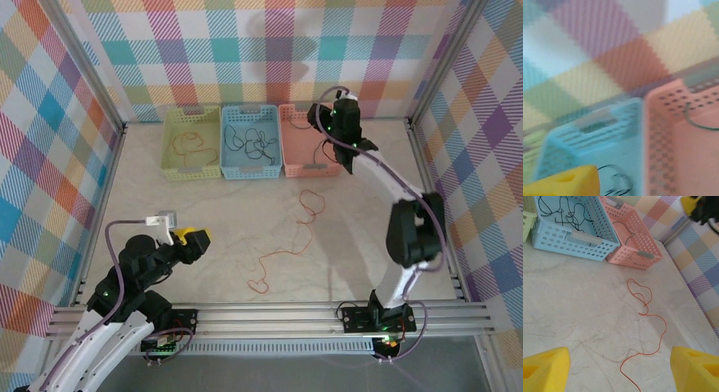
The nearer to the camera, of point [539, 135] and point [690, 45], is point [690, 45].
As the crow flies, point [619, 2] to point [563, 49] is twelve centimetres.
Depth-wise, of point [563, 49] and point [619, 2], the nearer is point [619, 2].
